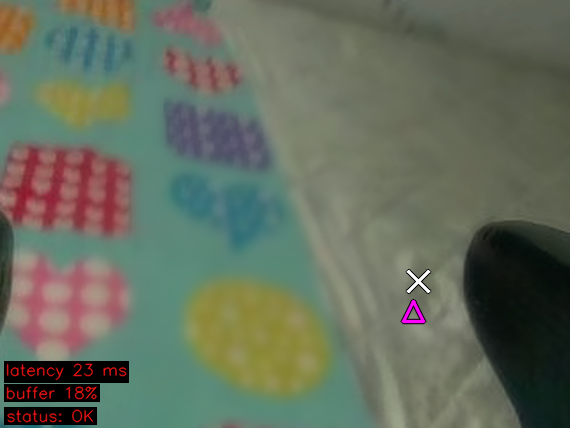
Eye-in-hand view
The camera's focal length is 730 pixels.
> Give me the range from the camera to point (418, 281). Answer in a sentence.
From the lens, point (418, 281) is about 79.4 centimeters away.
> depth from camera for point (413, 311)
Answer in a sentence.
Along the camera's viewing axis, point (413, 311) is 74.6 centimeters out.
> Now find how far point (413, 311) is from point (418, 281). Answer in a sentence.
Point (413, 311) lies at a distance from point (418, 281) of about 5.7 centimeters.
